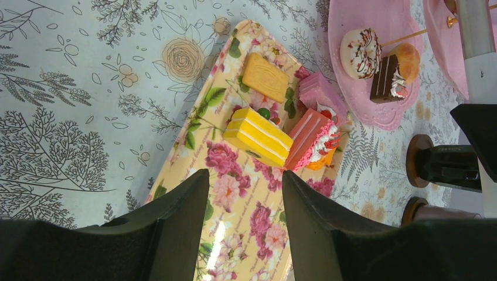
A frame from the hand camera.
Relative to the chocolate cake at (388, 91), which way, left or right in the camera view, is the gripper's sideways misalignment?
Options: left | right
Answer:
left
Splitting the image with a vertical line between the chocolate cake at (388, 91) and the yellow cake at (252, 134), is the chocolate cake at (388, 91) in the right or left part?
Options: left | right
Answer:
right
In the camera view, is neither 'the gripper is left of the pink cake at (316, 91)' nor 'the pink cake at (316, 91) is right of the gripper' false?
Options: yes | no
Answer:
yes
